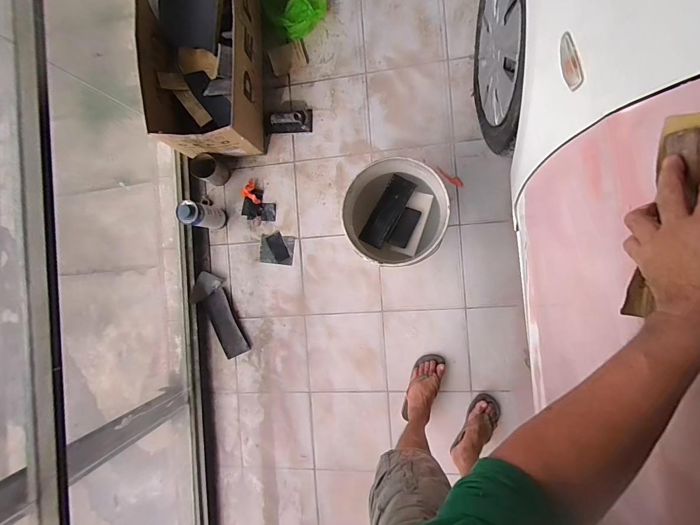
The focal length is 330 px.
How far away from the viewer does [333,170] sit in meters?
1.311

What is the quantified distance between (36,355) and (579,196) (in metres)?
1.233

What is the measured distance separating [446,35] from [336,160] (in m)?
0.608

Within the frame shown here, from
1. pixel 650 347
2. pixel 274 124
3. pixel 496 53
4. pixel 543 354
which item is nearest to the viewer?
pixel 650 347

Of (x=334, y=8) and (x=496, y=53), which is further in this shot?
(x=334, y=8)

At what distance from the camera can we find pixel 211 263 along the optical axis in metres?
1.400

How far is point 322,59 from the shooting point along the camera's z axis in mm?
1320

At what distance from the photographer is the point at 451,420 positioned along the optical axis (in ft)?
3.980

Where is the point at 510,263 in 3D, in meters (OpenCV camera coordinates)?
(0.585, 0.003, 1.215)

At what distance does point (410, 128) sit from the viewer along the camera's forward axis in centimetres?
126.8

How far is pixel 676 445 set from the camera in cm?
39.0

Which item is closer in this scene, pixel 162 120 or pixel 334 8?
pixel 162 120

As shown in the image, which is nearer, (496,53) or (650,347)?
(650,347)

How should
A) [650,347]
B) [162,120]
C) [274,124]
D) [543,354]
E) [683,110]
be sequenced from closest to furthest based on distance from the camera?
[650,347]
[683,110]
[543,354]
[162,120]
[274,124]

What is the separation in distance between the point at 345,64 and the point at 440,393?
1303 millimetres

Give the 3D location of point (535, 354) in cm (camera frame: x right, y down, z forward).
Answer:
(44.3, 22.0, 79.6)

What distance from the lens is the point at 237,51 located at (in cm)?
111.1

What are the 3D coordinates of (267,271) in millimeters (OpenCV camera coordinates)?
(-337, 35, 1356)

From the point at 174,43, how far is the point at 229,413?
1.492 m

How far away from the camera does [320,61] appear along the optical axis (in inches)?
52.04

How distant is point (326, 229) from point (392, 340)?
1.657 ft

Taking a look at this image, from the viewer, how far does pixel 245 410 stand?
1.434 metres

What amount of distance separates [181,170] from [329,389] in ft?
3.520
